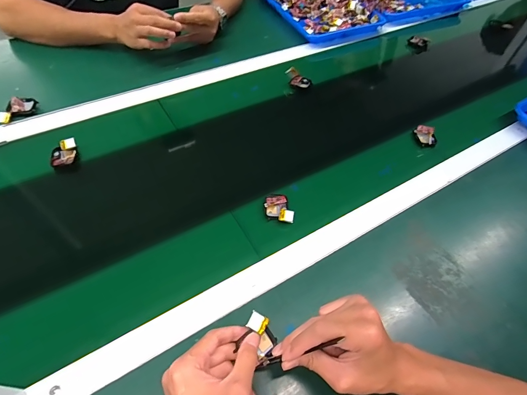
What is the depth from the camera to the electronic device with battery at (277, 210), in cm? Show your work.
Edge pixels: (264, 211), (294, 211)
True span parallel to the image plane ≈ 4.6 cm
Span in the image = 294 - 264 = 30 px
Focal length ≈ 320 px
Depth = focal length * true span / span in the image = 320 * 4.6 / 30 = 49.1 cm
